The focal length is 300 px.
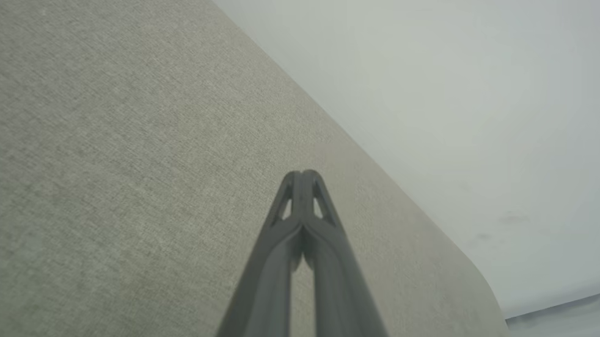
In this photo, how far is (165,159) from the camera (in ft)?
0.684

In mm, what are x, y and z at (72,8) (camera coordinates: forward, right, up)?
(220, -169, 118)

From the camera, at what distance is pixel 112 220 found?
0.168 metres

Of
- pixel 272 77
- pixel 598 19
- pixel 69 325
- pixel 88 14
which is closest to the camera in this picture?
pixel 69 325

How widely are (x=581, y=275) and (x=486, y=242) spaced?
0.348m

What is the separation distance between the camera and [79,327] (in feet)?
0.457

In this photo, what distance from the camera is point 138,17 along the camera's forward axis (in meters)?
0.266

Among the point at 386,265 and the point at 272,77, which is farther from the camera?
the point at 272,77

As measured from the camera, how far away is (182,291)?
0.575 ft

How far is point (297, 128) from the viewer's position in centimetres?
35.8

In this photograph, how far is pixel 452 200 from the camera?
0.778 m

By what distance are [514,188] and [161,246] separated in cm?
83.1

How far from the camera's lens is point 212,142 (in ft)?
0.809

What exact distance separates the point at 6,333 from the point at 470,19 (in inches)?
26.85

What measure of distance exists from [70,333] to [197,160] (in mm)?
123

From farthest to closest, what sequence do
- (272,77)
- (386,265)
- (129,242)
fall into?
(272,77) > (386,265) > (129,242)

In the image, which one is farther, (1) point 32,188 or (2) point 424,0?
(2) point 424,0

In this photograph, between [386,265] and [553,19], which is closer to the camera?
[386,265]

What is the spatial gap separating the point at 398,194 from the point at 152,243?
379 millimetres

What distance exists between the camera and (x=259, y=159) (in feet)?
0.905

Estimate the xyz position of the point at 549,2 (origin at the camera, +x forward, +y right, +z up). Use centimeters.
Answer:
(48.9, 44.3, 29.6)

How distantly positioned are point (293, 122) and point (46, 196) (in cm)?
25.0

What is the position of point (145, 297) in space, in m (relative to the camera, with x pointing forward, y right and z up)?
(0.162, -0.081, -0.067)
